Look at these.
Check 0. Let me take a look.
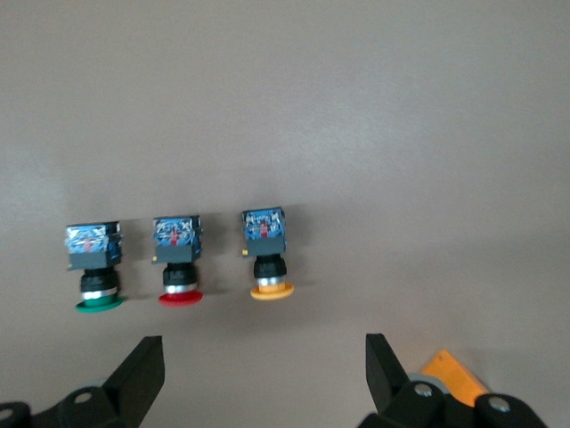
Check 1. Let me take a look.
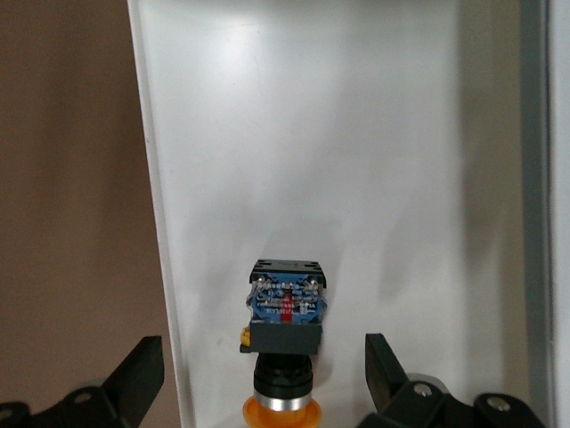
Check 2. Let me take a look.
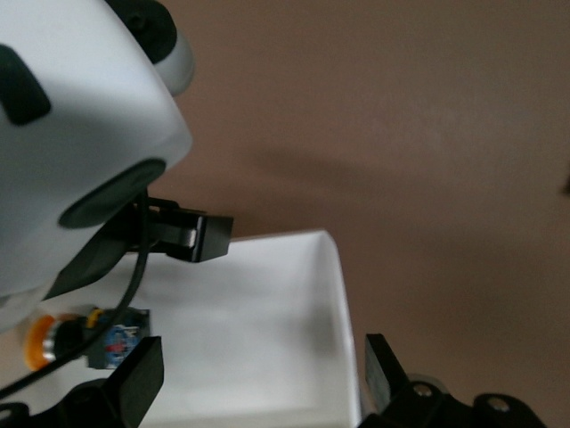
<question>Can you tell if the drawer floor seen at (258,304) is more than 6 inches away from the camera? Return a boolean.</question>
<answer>True</answer>
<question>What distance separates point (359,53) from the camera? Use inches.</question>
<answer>Roughly 17 inches</answer>
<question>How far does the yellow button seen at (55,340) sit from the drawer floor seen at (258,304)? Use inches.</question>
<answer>Roughly 6 inches</answer>
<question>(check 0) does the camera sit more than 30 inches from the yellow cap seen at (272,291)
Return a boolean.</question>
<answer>False</answer>
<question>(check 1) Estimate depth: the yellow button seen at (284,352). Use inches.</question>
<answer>Roughly 6 inches</answer>
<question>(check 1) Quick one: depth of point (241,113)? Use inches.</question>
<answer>Roughly 7 inches</answer>
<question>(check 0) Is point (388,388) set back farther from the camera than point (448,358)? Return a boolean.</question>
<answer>False</answer>
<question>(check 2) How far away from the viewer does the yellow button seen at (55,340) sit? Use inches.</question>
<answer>Roughly 10 inches</answer>
